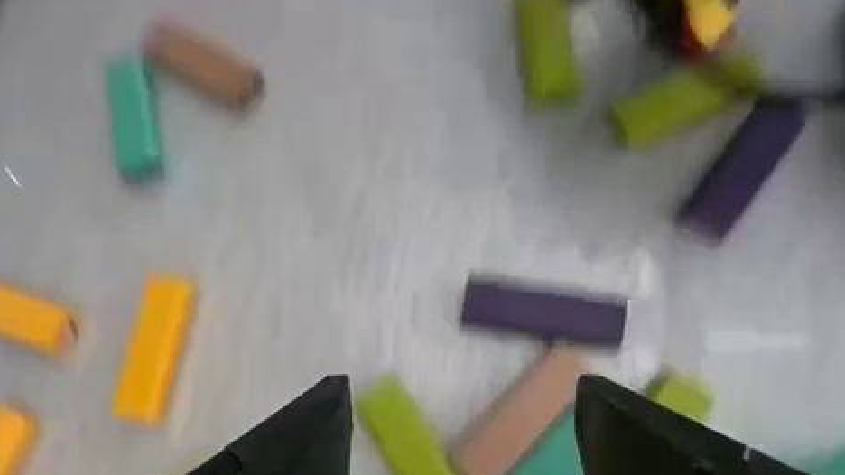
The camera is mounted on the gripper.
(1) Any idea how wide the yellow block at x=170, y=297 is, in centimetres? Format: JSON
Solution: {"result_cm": 2.5}
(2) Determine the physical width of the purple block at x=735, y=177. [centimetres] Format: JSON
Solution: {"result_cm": 2.4}
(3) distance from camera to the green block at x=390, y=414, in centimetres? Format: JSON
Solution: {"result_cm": 27.7}
